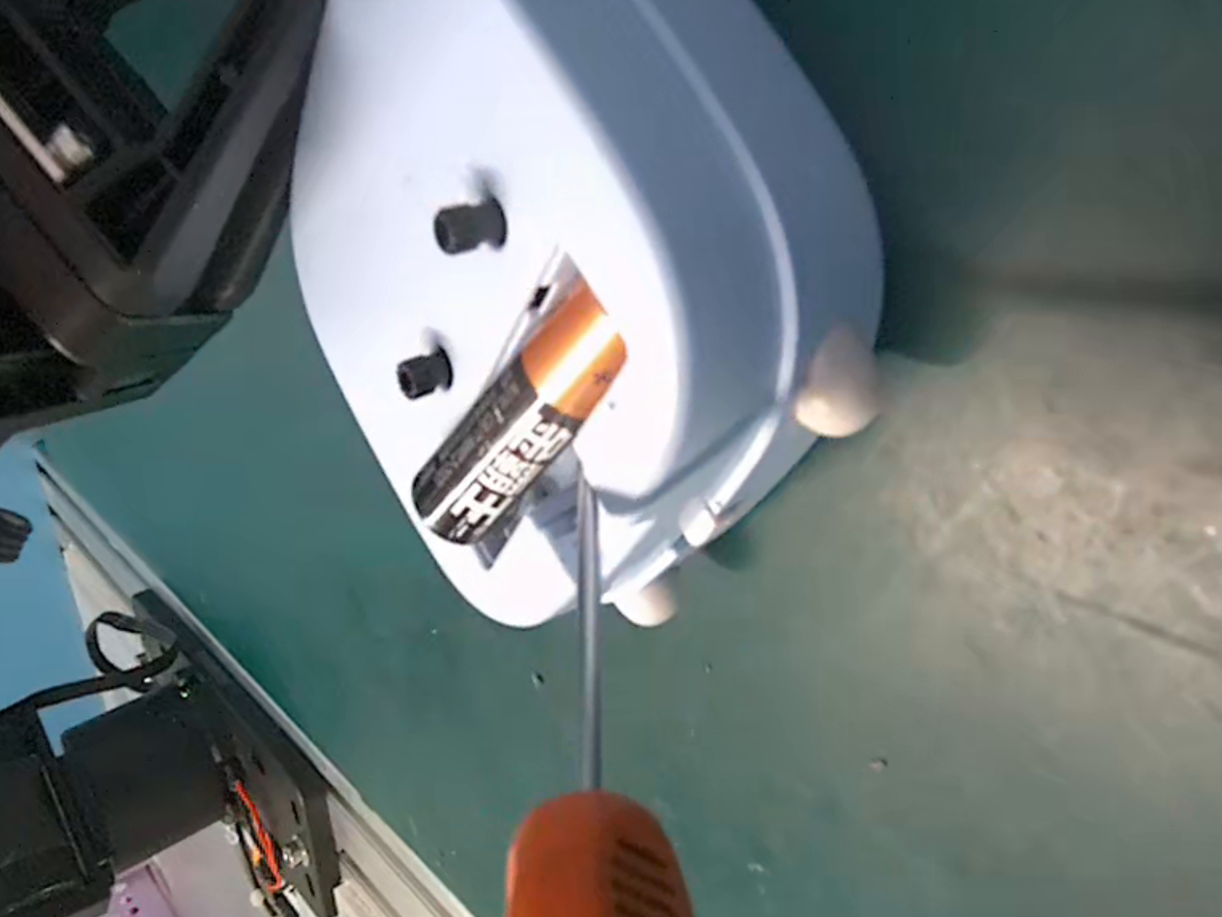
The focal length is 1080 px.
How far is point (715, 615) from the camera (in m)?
0.190
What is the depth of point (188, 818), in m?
0.466
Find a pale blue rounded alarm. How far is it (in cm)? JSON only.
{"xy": [614, 90], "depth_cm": 12.9}
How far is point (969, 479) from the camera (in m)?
0.142
